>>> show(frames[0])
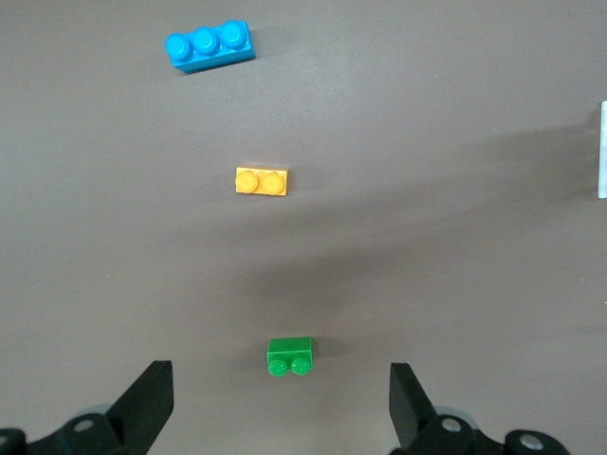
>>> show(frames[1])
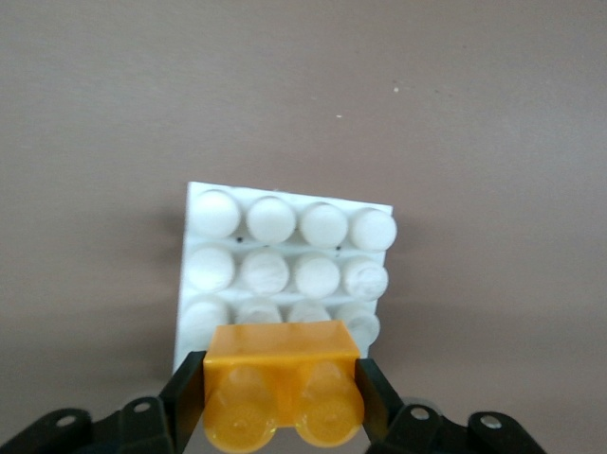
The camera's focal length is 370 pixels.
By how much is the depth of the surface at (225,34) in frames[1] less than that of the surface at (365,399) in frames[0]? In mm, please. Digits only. 371
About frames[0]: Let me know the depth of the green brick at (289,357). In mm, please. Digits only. 513
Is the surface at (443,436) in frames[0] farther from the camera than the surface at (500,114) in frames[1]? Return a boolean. False
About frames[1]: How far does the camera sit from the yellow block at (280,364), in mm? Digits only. 140
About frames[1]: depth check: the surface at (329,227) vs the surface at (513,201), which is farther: surface at (513,201)
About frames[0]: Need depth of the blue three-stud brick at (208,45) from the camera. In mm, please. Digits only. 404
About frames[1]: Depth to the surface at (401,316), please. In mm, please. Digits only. 265
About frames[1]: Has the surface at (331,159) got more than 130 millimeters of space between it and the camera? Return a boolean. True
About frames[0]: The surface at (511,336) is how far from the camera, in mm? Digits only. 552
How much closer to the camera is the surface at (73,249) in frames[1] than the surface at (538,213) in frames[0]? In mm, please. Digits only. 294
